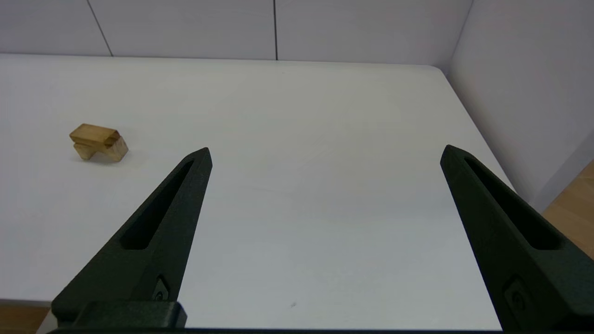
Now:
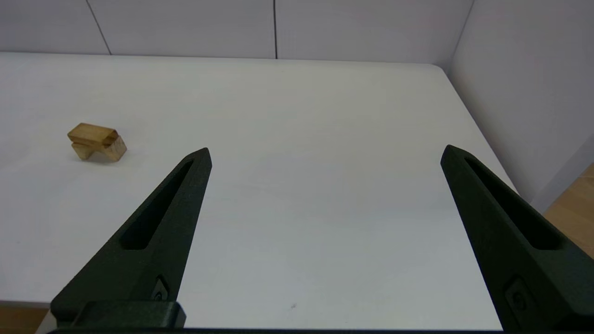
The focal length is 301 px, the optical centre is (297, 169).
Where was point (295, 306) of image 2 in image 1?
[296, 305]
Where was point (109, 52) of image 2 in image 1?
[111, 53]
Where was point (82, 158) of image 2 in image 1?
[84, 159]
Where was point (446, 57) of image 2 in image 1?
[445, 59]
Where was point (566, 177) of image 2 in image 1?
[565, 178]
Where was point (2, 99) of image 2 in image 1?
[4, 99]
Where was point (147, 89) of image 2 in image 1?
[148, 90]
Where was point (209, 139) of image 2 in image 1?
[211, 140]
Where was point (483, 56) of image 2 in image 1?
[482, 57]
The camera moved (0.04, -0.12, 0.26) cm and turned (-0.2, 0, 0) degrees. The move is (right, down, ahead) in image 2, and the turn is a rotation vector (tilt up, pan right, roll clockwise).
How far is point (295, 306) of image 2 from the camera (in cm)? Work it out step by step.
Same point in image 1: (296, 305)
Lens distortion: small
Without the rotation = (296, 305) rotated by (0.2, 0, 0) degrees = (296, 304)
Disparity in y = 304 - 306 = -2 px, too small to triangulate
Depth: about 28.4 cm
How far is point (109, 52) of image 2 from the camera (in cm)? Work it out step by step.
Same point in image 1: (111, 53)
Lens distortion: small
Without the rotation = (111, 53) rotated by (0.2, 0, 0) degrees = (111, 52)
Disparity in x = 111 - 109 = 2 px, too small to triangulate
Depth: about 70.0 cm
